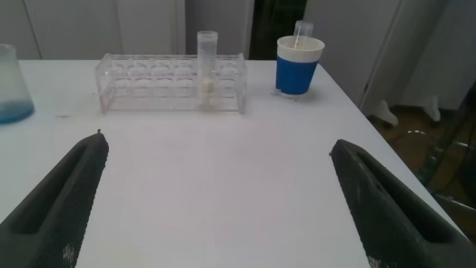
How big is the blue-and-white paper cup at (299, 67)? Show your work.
Actual size ≈ 9.8 cm
Endpoints: (299, 95), (301, 37)
Apparent size = sqrt((301 - 299)^2 + (95 - 37)^2) = 58 px
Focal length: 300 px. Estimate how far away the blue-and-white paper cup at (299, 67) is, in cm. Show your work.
Depth = focal length * actual size / apparent size = 300 * 9.8 / 58 = 50.7 cm
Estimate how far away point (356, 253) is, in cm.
28.1
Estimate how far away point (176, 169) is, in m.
0.377
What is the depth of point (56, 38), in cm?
134.7
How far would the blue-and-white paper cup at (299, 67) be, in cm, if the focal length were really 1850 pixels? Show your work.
Depth = focal length * actual size / apparent size = 1850 * 9.8 / 58 = 312.6 cm
